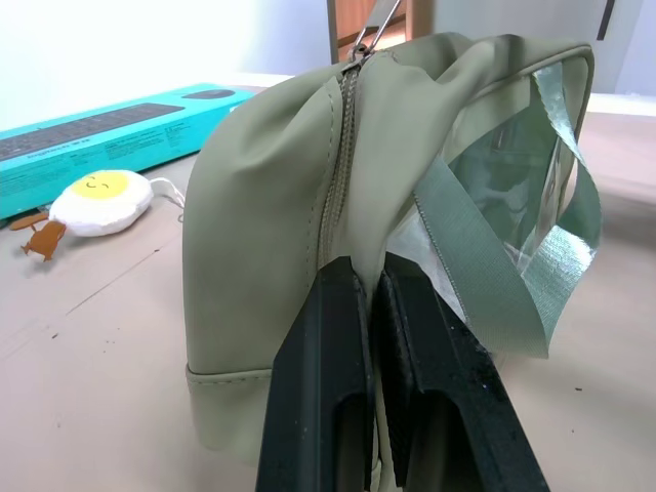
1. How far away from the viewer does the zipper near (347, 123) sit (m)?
The zipper near (347, 123) sits about 0.100 m away.
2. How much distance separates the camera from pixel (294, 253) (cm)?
Estimated at 11.0 cm.
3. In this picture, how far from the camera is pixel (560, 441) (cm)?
Depth: 17.8 cm.
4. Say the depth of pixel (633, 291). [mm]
Approximately 258 mm.
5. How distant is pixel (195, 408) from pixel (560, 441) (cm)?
Approximately 15.8 cm.
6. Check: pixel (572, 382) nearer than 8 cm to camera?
No
